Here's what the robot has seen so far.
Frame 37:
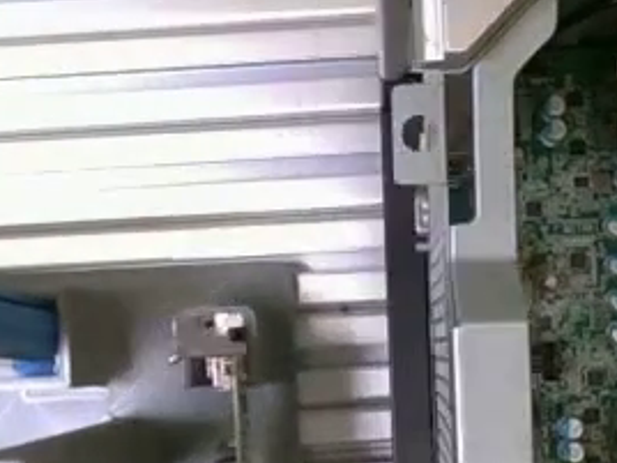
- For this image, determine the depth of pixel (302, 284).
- about 37.7 cm
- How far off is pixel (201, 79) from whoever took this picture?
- about 39.2 cm
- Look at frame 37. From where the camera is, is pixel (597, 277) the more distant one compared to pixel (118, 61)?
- nope
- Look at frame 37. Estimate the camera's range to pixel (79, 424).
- about 37.3 cm
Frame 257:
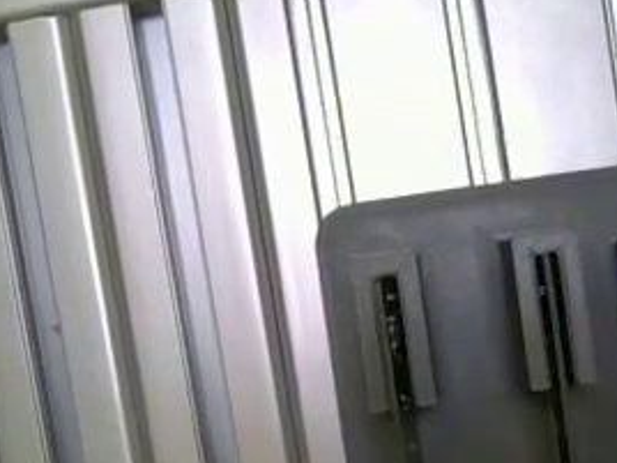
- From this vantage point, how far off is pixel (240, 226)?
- about 23.8 cm
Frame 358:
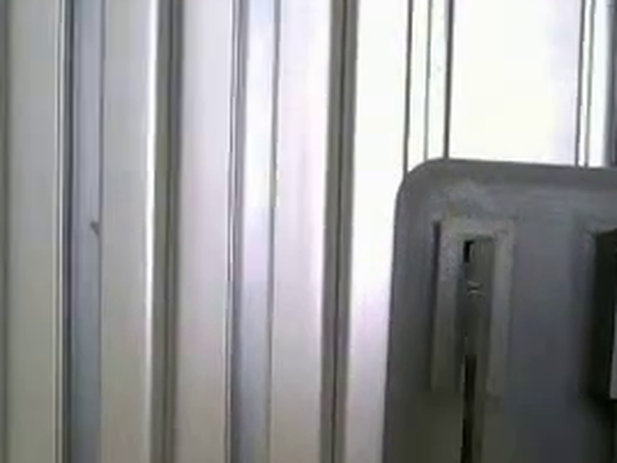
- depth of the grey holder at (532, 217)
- about 20.4 cm
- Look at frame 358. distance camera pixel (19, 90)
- about 22.4 cm
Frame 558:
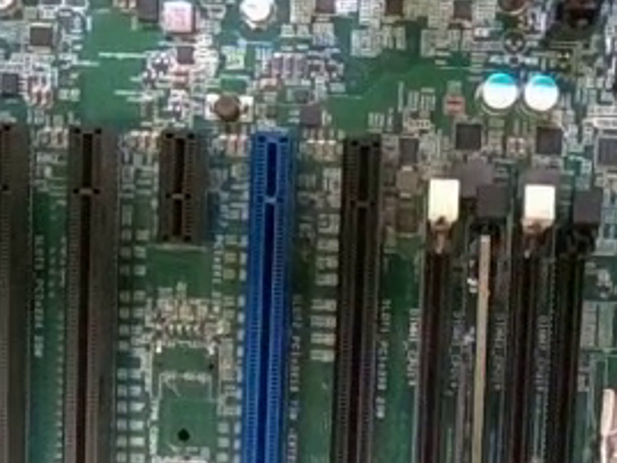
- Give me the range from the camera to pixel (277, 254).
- about 20.3 cm
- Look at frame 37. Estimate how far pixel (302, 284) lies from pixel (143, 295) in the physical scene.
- about 6.5 cm
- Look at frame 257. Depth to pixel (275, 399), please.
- about 23.2 cm
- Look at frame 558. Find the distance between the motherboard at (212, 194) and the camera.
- about 21.6 cm
